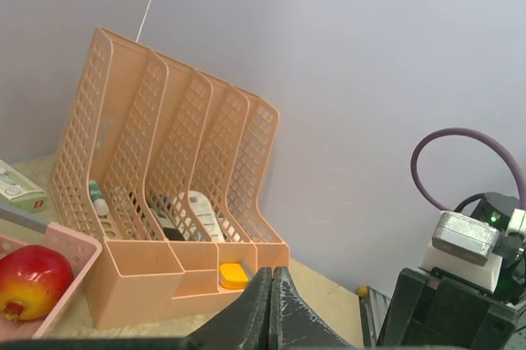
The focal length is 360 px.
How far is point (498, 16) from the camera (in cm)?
65.7
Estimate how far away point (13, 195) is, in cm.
48.4
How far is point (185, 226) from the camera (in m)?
0.596
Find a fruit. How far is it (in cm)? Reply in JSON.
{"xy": [34, 275], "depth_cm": 36.2}
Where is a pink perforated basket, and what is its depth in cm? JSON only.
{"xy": [79, 247], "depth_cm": 41.6}
